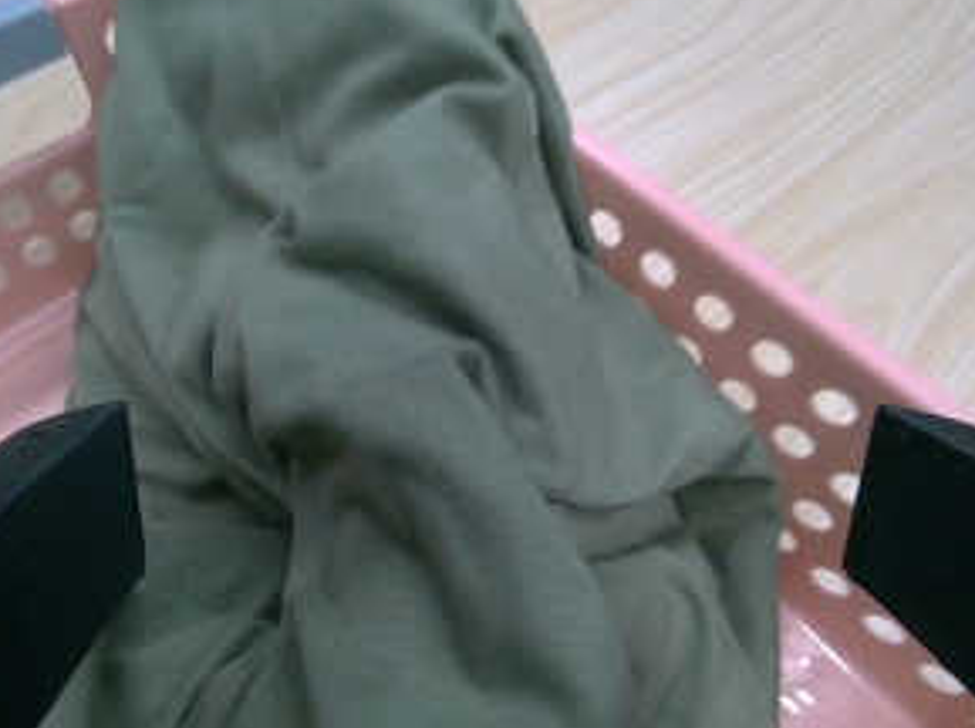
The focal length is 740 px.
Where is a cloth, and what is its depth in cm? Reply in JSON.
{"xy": [420, 446], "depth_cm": 10.4}
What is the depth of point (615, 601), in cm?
13.8
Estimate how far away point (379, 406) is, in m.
0.11
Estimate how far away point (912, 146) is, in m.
0.29
